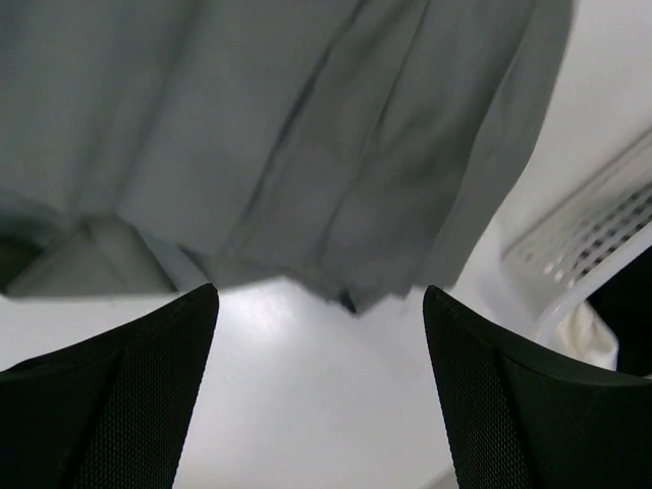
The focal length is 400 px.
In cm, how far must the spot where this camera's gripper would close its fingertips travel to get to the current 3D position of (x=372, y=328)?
21.9

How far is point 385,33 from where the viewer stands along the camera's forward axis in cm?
23.6

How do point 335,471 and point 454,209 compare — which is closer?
point 454,209

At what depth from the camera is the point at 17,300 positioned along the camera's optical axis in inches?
10.70

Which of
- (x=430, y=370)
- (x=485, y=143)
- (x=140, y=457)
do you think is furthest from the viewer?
(x=430, y=370)

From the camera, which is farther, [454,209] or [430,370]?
[430,370]

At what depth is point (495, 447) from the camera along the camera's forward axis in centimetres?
8.0

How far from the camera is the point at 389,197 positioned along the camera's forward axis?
276 millimetres

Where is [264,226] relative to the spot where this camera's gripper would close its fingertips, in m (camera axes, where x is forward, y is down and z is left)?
(0.109, -0.029, 0.040)

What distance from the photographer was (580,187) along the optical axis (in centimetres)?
33.4

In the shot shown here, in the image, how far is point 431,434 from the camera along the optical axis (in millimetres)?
444

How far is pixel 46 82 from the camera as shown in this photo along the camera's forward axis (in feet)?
0.68

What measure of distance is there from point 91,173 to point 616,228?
334mm

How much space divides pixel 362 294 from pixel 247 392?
0.15 meters

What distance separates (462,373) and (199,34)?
0.678ft

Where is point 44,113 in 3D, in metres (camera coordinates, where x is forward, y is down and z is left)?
(0.213, -0.069, 0.157)

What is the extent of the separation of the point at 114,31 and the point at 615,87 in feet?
1.14

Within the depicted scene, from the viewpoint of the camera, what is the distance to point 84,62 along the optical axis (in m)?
0.21

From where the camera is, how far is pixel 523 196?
331mm

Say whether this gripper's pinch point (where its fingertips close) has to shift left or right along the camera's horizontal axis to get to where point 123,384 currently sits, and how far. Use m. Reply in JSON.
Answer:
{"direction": "left", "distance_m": 0.038}

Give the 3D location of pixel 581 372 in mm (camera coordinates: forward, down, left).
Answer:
(70, 23, -44)

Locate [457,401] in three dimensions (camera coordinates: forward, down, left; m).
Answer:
(0.104, 0.042, -0.032)

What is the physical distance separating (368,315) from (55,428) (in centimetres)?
29.7

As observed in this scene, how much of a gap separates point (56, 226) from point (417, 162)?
239 mm

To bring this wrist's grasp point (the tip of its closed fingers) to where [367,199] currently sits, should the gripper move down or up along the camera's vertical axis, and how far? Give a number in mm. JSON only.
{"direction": "up", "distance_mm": 48}

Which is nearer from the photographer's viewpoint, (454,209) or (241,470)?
(454,209)

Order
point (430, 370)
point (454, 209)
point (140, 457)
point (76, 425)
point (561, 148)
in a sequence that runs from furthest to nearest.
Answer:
point (430, 370)
point (561, 148)
point (454, 209)
point (140, 457)
point (76, 425)
